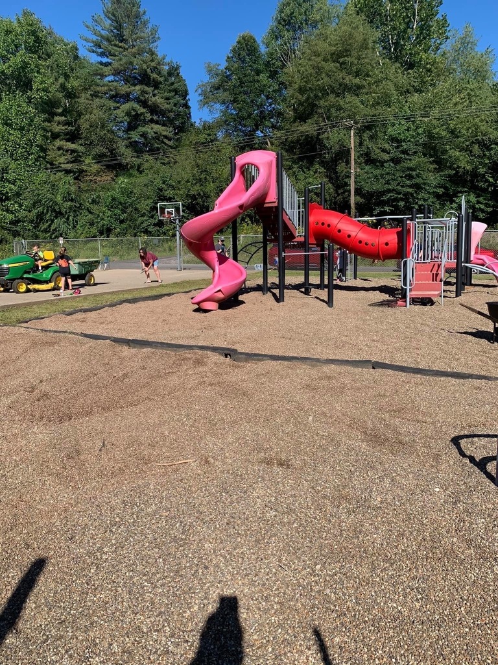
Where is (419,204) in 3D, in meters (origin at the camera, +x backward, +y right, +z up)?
(-34.72, 12.50, 9.41)

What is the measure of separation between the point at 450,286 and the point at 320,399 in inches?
434

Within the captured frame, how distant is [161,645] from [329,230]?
11.2m

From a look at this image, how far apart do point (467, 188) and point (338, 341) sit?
3427 cm

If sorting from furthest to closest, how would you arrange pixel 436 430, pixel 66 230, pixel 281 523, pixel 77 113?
1. pixel 77 113
2. pixel 66 230
3. pixel 436 430
4. pixel 281 523

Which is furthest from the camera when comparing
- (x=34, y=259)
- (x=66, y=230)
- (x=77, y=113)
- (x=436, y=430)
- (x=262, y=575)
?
(x=77, y=113)

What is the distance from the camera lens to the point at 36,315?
1016 cm

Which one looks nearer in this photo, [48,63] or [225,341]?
[225,341]

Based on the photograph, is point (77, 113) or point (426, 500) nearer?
point (426, 500)

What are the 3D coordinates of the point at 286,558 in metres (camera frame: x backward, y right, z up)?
(-2.39, 0.19, -1.14)

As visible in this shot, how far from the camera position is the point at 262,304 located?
11.1 metres

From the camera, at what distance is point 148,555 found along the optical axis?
244 cm

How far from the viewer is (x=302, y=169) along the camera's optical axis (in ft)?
137

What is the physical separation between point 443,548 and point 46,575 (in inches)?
78.9

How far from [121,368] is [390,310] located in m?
6.44

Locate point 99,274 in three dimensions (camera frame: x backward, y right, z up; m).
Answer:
(-25.36, -8.02, 3.11)

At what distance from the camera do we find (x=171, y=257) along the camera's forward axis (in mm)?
36719

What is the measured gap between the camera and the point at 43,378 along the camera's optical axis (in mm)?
5512

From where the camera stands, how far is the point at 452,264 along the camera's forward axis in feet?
44.1

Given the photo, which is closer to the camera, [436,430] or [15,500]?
[15,500]

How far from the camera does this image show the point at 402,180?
114ft

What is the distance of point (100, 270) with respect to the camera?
29609 mm

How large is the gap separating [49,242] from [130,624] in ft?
126
